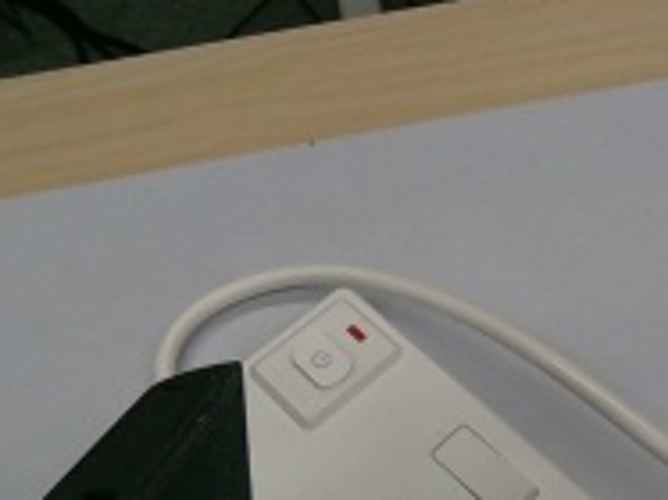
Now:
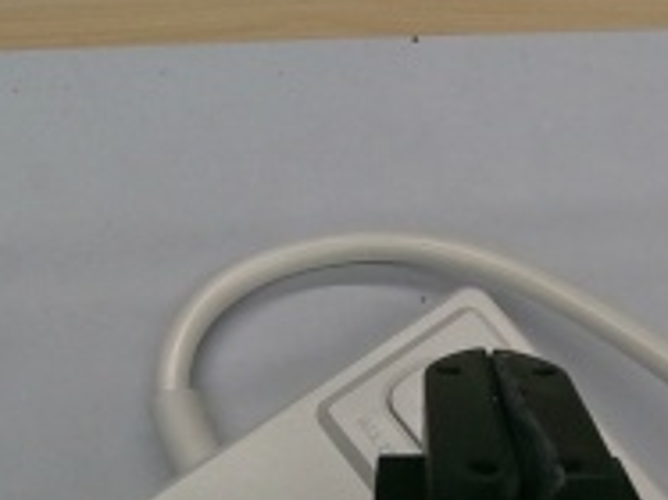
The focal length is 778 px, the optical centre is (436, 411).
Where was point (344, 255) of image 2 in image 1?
[269, 284]
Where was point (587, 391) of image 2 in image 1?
[439, 349]
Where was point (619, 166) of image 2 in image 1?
[456, 204]
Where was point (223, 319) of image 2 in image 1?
[195, 336]
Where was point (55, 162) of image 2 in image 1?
[79, 255]
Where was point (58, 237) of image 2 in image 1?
[85, 301]
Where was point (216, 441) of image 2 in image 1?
hidden
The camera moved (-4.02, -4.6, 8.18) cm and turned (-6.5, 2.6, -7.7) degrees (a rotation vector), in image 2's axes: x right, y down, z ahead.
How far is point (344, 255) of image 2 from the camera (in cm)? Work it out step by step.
In image 1: (269, 284)
Lens distortion: small
Without the rotation = (269, 284) rotated by (6.5, -2.6, 7.7) degrees = (252, 165)
Parallax in x = 252 - 344 = -92 px
Pixels from centre = 252 - 436 = -184 px
Depth = (focal length * move right - pixels from centre * move ahead) / parallax = (778 * (-4.02) - (-184) * 8.18) / (-92) = (-3127.56 - (-1505.12)) / (-92) = -1622.44 / (-92) = 17.6 cm
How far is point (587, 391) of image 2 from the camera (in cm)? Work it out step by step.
In image 1: (439, 349)
Lens distortion: small
Without the rotation = (439, 349) rotated by (6.5, -2.6, 7.7) degrees = (418, 258)
Parallax in x = 418 - 587 = -169 px
Pixels from centre = 418 - 436 = -18 px
Depth = (focal length * move right - pixels from centre * move ahead) / parallax = (778 * (-4.02) - (-18) * 8.18) / (-169) = (-3127.56 - (-147.24)) / (-169) = -2980.32 / (-169) = 17.6 cm
